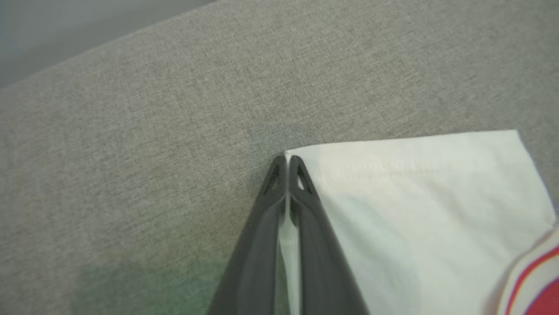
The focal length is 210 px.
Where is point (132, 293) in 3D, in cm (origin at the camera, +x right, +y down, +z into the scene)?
(-6.0, 5.9, 8.3)

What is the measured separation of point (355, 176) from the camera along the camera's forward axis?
9.8cm

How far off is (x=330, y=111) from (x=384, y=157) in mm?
34

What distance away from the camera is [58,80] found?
0.105m

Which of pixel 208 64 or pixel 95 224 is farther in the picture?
pixel 208 64

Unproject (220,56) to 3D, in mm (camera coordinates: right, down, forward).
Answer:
(-31, -49, 110)

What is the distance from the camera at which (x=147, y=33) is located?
0.116 m

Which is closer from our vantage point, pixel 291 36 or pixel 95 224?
pixel 95 224

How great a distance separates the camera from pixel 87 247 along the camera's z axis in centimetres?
8.6

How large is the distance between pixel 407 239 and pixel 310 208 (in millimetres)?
52

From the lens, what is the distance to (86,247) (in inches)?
3.38

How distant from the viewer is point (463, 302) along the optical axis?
0.285 ft

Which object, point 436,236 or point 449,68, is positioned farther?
point 449,68

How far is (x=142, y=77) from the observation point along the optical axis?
10.6 cm

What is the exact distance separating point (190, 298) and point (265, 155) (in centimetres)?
6.6

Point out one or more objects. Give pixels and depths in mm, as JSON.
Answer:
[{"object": "white sleeve", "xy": [415, 210], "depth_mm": 96}]

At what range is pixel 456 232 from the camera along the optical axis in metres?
0.094

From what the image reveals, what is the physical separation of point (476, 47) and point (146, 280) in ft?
0.678
